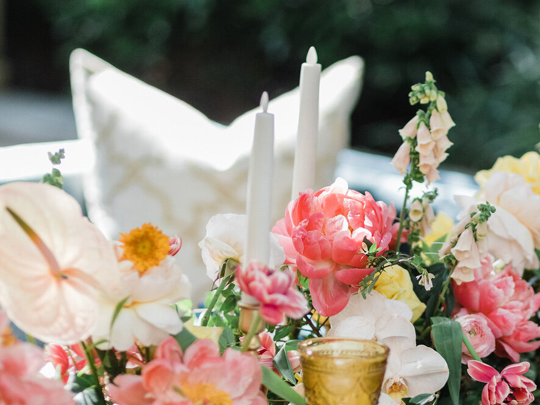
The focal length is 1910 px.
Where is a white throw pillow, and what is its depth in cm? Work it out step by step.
Location: (189, 152)
Edge pixels: (93, 161), (347, 139)
Span in the image = √((347 − 93)² + (161 − 139)²) = 255 px
True span ≈ 39.2 cm
Distance = focal length × true span / span in the image = 1910 × 39.2 / 255 = 293.6 cm
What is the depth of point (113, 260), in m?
1.581
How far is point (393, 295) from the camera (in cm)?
183.2
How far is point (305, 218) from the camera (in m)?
1.800
